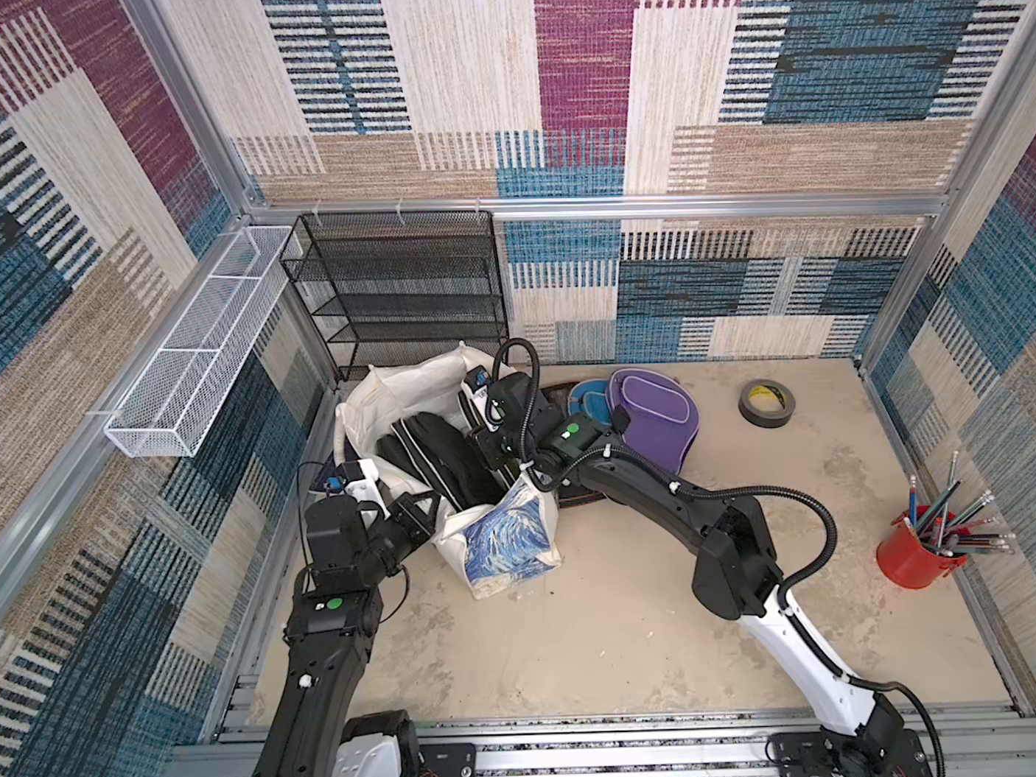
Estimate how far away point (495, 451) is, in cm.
83.2
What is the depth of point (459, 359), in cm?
89.2
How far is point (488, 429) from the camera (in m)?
0.824
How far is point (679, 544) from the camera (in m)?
0.642
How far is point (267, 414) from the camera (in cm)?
102.8
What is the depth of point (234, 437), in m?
0.923
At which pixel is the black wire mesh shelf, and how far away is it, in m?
(373, 284), 1.100 m
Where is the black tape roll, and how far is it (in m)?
(763, 403), 1.155 m
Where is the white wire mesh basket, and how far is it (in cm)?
(172, 408), 71.4 cm
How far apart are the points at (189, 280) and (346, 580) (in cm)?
53.2
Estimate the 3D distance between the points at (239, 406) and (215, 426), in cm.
26.1
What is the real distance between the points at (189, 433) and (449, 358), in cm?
35.9
